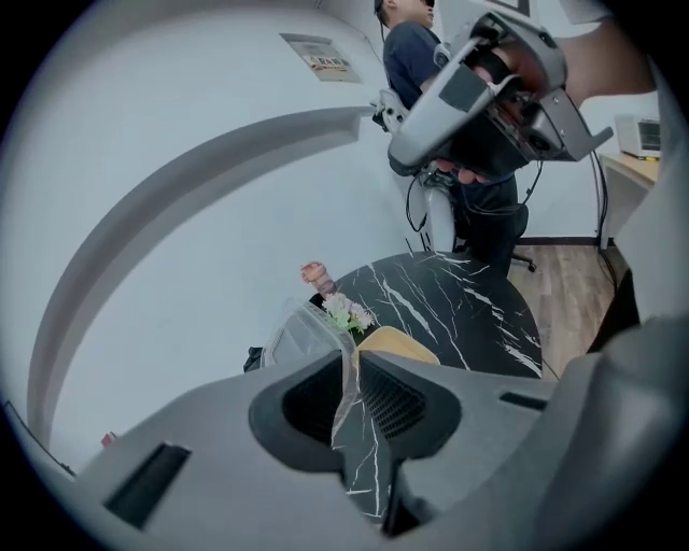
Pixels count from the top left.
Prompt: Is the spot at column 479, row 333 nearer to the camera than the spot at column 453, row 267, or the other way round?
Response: spot at column 479, row 333

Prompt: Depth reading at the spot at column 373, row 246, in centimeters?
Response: 95.7

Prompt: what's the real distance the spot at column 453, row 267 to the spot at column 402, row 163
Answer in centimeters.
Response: 44.4

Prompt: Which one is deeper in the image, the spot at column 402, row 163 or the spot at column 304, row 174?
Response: spot at column 304, row 174

